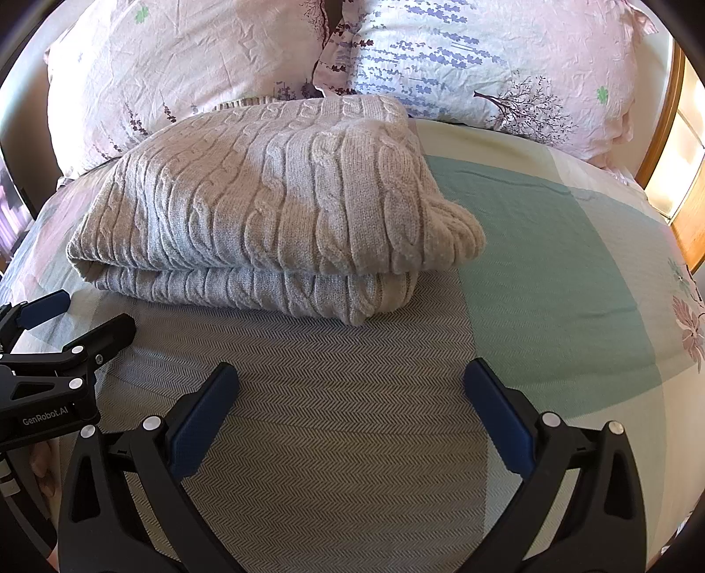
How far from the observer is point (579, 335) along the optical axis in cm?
13.2

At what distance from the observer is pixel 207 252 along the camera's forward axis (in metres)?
0.106

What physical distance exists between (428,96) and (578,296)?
249 mm

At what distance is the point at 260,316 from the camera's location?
140mm

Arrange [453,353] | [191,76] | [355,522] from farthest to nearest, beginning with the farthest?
[191,76]
[453,353]
[355,522]

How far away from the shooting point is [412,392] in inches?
4.74

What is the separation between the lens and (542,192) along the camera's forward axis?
8.31 inches

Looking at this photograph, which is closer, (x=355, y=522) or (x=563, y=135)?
(x=355, y=522)

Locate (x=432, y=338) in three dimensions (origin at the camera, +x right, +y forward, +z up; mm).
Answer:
(36, 136, -24)

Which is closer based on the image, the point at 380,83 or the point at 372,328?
the point at 372,328

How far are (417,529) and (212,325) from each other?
139 mm

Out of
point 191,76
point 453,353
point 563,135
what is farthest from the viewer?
point 563,135

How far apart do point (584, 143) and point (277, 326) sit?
0.402 meters

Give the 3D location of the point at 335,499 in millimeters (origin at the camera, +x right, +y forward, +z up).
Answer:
(-10, 93, -85)

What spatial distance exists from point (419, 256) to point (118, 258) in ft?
0.506

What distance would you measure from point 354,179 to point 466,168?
0.571ft

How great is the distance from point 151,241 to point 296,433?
112 mm

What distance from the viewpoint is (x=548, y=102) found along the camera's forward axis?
0.706 feet

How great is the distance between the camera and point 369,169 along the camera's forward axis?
0.313 ft

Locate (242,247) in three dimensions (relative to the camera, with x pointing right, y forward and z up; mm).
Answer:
(-45, 102, 16)

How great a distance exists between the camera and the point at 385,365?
0.420 ft

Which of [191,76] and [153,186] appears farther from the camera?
[191,76]

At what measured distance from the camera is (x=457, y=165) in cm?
22.7
